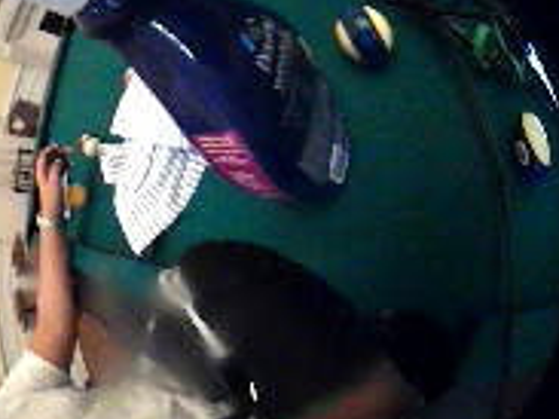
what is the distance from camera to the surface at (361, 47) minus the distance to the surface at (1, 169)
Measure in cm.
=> roughly -113.7 cm
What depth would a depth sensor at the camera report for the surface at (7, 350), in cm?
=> roughly 92.7 cm
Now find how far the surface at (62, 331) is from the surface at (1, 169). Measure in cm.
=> roughly 281.5 cm
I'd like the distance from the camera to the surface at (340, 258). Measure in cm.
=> roughly 24.1 cm
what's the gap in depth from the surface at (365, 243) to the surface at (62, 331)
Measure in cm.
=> roughly 7.9 cm
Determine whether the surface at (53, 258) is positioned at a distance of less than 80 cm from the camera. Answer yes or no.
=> yes
